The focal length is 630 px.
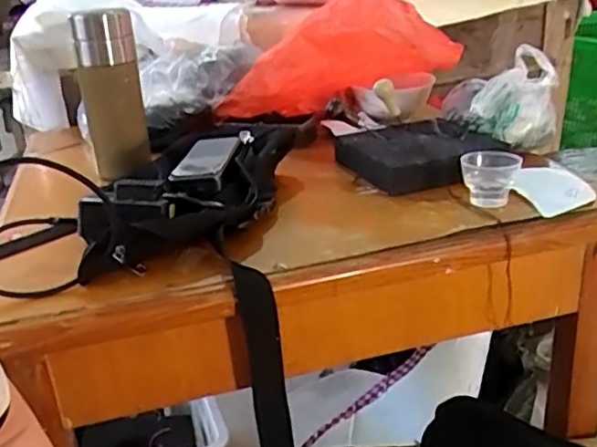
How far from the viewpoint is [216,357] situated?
545mm

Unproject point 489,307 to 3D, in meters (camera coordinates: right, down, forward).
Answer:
(0.180, 0.080, 0.594)

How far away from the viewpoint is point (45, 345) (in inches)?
18.79

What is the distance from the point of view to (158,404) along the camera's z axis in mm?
541

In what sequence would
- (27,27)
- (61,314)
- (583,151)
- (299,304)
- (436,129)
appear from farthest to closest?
(583,151) > (27,27) > (436,129) > (299,304) > (61,314)

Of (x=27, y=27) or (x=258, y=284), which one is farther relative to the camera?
(x=27, y=27)

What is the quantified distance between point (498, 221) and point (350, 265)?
144 mm

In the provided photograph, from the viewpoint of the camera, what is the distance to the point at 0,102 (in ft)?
8.121

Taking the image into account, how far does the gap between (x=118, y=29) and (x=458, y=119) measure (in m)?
0.406

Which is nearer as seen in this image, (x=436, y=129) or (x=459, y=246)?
(x=459, y=246)

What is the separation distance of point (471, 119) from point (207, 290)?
1.217 feet

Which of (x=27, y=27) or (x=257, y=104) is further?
(x=27, y=27)

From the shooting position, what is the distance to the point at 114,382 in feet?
1.746

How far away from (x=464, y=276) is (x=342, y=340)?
4.90 inches

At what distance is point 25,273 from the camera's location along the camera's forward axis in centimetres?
60.7

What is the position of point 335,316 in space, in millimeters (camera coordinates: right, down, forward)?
(32, 81, 553)

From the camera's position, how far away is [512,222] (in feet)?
1.838

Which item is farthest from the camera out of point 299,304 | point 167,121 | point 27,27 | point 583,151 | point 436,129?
point 583,151

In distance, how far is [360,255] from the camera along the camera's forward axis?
1.744 ft

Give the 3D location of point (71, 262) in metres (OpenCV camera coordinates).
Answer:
(-0.214, 0.037, 0.592)

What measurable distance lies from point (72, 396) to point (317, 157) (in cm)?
39.8

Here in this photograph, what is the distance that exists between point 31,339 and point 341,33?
1.941 feet

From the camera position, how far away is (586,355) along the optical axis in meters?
0.671
